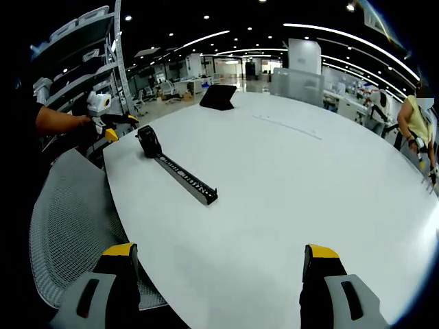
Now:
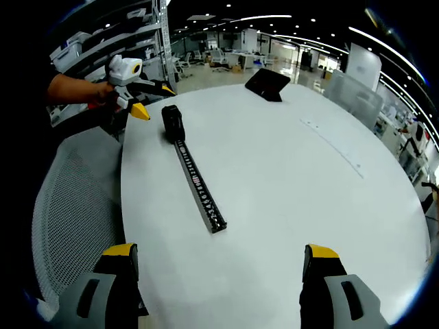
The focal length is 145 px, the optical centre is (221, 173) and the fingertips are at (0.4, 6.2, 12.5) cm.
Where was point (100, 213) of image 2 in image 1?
[95, 220]
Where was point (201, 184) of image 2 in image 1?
[186, 174]
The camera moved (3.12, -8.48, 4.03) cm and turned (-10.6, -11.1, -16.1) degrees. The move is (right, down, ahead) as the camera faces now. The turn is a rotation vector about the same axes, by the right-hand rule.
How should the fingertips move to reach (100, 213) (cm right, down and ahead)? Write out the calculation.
Same point in image 1: (95, 220)
Lens distortion: too large to triangulate
Depth by eye: about 20.5 cm
Right of the camera: about -23.9 cm
Down from the camera: about 7.8 cm
Offset = (right, down, depth) - fingertips = (-23.9, 7.8, 20.5) - (0.4, 6.2, 12.5) = (-24.3, 1.6, 8.0) cm
Would the fingertips close on that exact spot? no
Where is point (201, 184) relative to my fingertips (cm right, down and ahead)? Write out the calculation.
Same point in image 1: (186, 174)
Lens distortion: small
Without the rotation = (186, 174) rotated by (10.6, 11.1, 16.1) degrees = (219, 142)
Disparity in y = 142 - 184 = -42 px
Pixels from centre = 142 - 173 = -31 px
Depth = (focal length * move down - pixels from centre * move ahead) / disparity = (145 * (-8.48) - (-31) * 4.03) / (-42) = (-1229.6 - (-124.93)) / (-42) = -1104.67 / (-42) = 26.3 cm
Right of the camera = (x - centre x) * depth / focal length = (201 - 221) * 26.3 / 145 = -3.6 cm
Down from the camera = (y - centre y) * depth / focal length = (184 - 173) * 26.3 / 145 = 2.0 cm
Offset = (right, down, depth) - fingertips = (-3.6, 2.0, 26.3) - (0.4, 6.2, 12.5) = (-4.0, -4.2, 13.8) cm
Would the fingertips close on that exact spot? no
